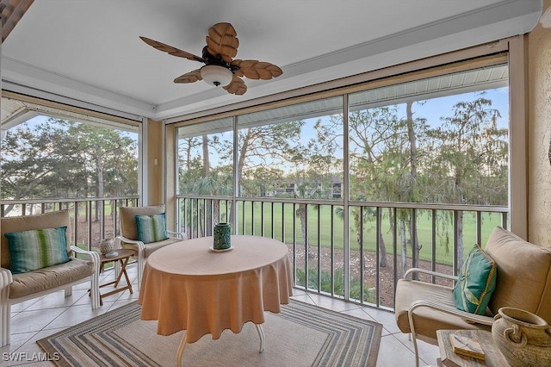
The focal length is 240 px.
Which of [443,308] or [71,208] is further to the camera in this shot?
[71,208]

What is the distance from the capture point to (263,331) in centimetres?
208

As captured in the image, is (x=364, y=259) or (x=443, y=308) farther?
(x=364, y=259)

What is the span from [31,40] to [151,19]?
4.05 feet

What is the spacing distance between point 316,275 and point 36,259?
9.55 feet

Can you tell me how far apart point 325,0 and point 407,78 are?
116 cm

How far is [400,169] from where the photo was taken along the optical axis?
245cm

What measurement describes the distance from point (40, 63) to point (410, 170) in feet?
13.2

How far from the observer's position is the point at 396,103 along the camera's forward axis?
2484 millimetres

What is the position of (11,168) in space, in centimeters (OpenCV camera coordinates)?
(-306, -17, 281)

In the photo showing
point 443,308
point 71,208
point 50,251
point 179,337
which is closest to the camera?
point 443,308

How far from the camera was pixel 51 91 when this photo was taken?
9.70ft

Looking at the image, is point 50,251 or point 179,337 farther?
point 50,251

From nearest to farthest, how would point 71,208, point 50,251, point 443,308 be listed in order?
point 443,308
point 50,251
point 71,208

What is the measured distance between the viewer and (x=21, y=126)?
2871mm

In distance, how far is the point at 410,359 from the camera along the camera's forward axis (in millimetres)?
1767

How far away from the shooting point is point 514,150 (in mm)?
1877

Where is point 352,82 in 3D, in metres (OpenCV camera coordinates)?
(0.81, -1.07, 2.56)

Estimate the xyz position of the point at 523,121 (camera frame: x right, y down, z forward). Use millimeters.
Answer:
(1882, -473, 1837)

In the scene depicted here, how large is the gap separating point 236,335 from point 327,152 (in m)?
2.06

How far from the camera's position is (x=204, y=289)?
1.33m

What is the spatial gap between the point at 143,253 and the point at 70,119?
2119 millimetres

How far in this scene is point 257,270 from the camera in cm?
146
